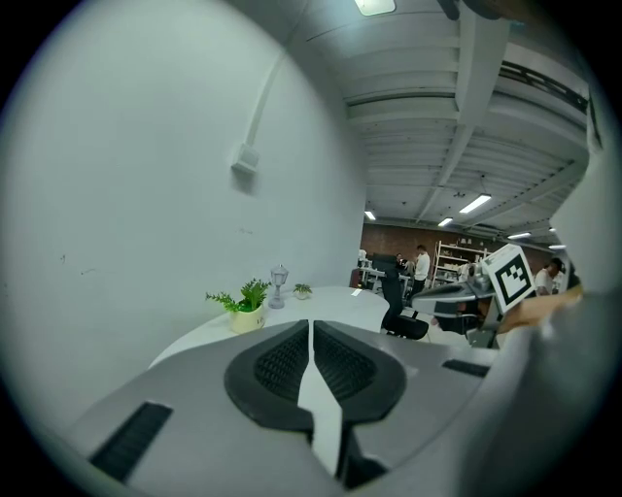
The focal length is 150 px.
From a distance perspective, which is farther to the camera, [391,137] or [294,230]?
[391,137]

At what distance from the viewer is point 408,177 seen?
2.511 metres

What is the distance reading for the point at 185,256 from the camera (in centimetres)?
37.5

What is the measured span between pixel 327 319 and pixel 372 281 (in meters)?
3.699

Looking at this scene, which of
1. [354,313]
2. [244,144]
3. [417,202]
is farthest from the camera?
[417,202]

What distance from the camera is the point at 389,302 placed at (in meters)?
1.740

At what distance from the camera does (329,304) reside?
0.732 meters

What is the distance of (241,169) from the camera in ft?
1.572

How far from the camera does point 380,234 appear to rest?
4852 mm

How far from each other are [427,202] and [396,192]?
972mm

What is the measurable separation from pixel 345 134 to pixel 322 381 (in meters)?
1.813

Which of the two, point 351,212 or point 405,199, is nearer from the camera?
point 351,212

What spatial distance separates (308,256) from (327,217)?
366 millimetres

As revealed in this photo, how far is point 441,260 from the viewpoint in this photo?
453.7 centimetres

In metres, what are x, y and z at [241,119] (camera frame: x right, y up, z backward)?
(-0.272, 0.505, -0.435)

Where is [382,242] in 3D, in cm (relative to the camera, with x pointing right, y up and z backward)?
(249.3, 20.1, -481.9)

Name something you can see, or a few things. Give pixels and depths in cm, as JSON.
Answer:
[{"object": "cream pot", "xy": [243, 309], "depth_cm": 42.8}, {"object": "small grey lantern ornament", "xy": [278, 281], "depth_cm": 61.2}, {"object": "tiny potted plant", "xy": [303, 288], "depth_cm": 74.8}, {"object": "white rounded table", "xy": [334, 303], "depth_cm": 75.4}]

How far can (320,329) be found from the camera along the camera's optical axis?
94 mm
